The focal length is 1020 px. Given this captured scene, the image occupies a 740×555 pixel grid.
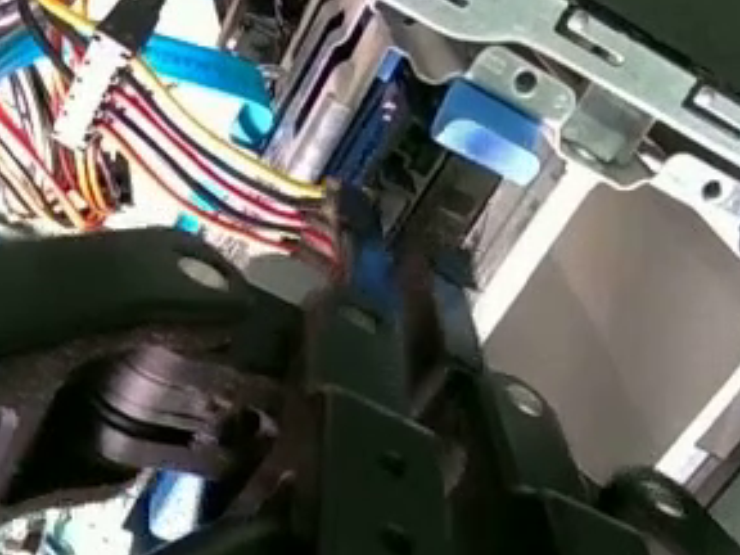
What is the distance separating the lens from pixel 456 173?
168 mm

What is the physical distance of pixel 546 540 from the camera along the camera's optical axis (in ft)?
0.313

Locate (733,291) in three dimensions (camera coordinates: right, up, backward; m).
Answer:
(0.071, -0.003, -0.202)

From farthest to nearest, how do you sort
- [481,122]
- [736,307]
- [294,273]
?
1. [736,307]
2. [481,122]
3. [294,273]

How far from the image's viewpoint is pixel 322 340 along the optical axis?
11.2 cm

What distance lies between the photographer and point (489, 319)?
0.594 feet

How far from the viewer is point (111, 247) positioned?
0.105 m

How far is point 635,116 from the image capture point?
169 millimetres

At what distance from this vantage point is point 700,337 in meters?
0.212

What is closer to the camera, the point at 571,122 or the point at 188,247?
the point at 188,247

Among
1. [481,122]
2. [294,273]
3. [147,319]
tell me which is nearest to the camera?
[147,319]

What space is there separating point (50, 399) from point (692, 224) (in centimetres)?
18.3

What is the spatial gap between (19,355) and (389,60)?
3.90 inches

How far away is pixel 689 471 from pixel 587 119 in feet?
0.212

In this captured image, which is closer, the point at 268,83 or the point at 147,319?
the point at 147,319

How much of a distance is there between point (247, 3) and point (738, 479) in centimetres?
17.4

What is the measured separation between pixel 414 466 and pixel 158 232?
41 mm

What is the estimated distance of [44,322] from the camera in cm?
8.9

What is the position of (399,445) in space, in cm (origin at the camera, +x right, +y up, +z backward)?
(0.3, -1.6, -9.5)

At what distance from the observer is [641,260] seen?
0.261m

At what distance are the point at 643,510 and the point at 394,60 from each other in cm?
8.5

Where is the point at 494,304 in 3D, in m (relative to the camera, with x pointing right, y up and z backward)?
(0.022, -0.005, -0.180)

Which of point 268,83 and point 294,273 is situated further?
point 268,83
